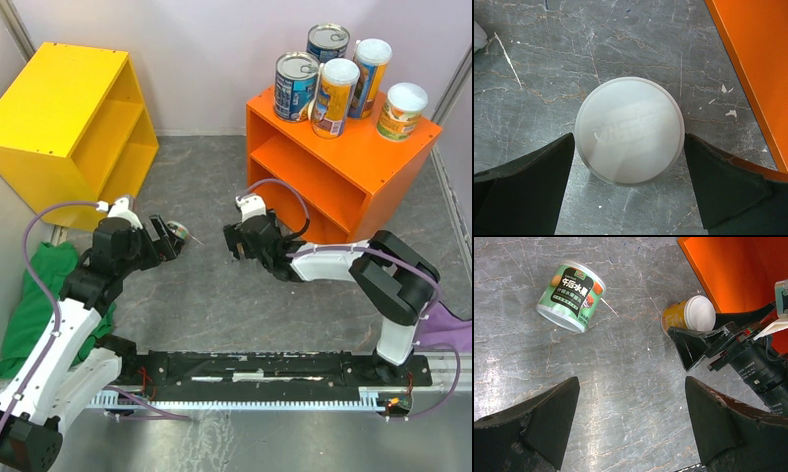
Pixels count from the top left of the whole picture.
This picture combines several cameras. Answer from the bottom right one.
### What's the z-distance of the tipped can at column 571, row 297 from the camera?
Maybe 220 millimeters.

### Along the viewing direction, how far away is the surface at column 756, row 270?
Somewhere near 496 millimeters.

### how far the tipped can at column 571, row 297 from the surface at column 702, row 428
roughly 190 millimeters

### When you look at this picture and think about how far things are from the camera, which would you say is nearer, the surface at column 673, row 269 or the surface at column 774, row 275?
The surface at column 673, row 269 is closer.

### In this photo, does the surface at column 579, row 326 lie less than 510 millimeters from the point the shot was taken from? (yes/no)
yes

